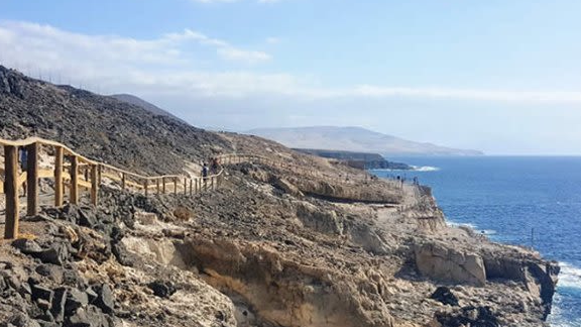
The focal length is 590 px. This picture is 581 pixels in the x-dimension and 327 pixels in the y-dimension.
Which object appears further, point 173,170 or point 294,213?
point 173,170

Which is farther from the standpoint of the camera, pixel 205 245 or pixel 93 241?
pixel 205 245

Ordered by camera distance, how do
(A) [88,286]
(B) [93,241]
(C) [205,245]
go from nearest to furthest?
(A) [88,286]
(B) [93,241]
(C) [205,245]

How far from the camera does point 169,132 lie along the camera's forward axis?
53991 millimetres

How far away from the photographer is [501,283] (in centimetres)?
3221

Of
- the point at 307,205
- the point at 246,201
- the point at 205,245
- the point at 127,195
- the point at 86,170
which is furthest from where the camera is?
the point at 307,205

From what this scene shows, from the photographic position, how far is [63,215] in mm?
9134

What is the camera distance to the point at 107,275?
847 cm

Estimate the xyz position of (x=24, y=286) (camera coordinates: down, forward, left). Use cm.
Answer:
(122, 588, 264)

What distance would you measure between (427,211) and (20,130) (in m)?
29.6

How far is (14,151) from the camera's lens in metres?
6.28

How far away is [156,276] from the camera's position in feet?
33.1

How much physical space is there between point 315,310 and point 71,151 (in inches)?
232

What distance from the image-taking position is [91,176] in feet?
38.8

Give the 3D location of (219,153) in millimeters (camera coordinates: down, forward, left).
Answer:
(-819, 50831, 6121)

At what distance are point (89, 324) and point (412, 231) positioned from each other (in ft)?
104

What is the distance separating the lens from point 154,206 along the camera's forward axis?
601 inches

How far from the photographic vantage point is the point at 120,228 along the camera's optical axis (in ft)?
37.4

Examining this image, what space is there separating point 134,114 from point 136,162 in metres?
28.0

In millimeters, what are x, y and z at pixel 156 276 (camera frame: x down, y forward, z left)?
(1924, 10092, 2284)

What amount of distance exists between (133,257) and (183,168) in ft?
92.0

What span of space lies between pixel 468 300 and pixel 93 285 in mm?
23208
